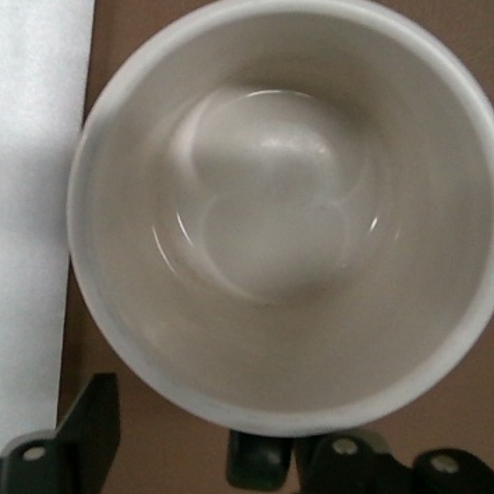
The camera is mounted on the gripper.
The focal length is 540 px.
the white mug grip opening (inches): 3.7
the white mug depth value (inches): 7.8
